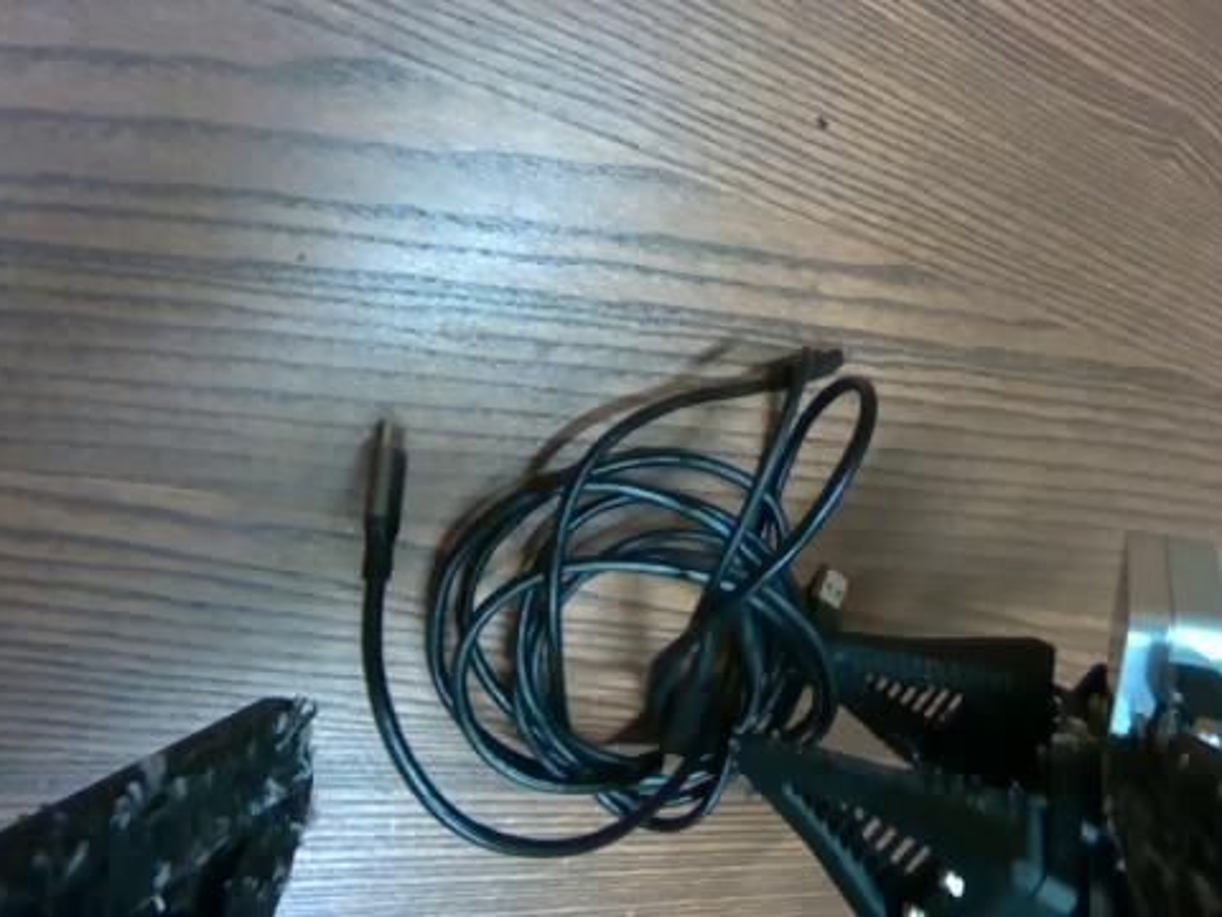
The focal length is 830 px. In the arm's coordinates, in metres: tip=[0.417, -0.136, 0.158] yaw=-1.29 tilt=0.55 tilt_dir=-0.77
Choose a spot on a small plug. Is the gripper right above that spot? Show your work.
Small plug: at (383, 500)
Where the gripper would land: (450, 475)
Offset right in the picture ≈ -0.018 m
Offset up in the picture ≈ -0.005 m
Picture right, in the arm's axes = (cos(yaw), sin(yaw)) = (cos(-1.29), sin(-1.29)) = (0.277, -0.961)
Picture up, in the arm's axes = (-sin(yaw), cos(yaw)) = (0.961, 0.277)
Move = offset right × picture right + offset up × picture up = -0.018 × (0.277, -0.961) + (-0.005) × (0.961, 0.277) = (-0.010, 0.016) m
Goal = tip + move = (0.417, -0.136) + (-0.010, 0.016) = (0.407, -0.120) m
Length of the move = √((-0.010)² + 0.016²) = 0.019 m
Lined up (within 0.02 m)? 0.019 < 0.02, so yes
